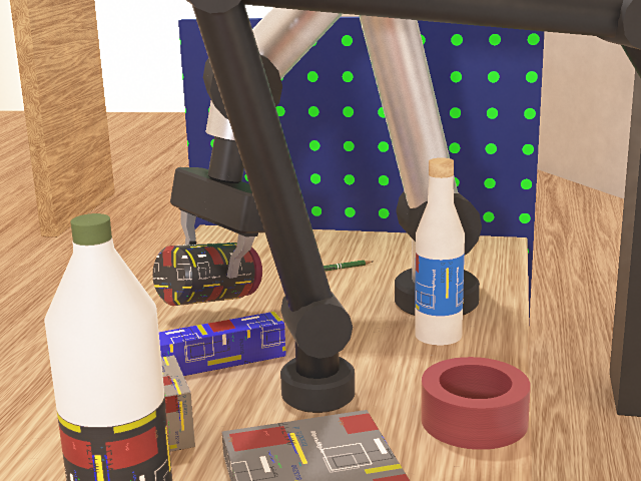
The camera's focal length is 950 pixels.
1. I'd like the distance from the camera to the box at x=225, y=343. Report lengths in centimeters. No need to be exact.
It's about 115 cm away.
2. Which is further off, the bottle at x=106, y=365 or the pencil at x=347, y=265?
The pencil is further away.
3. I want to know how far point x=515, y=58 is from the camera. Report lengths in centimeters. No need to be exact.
I'd estimate 148 cm.
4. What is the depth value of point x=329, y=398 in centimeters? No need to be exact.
The camera is 105 cm from point x=329, y=398.
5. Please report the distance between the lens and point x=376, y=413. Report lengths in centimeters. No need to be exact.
About 105 cm.
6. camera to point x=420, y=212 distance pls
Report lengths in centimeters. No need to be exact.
About 124 cm from the camera.
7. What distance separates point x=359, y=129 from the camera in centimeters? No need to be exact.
156 cm.
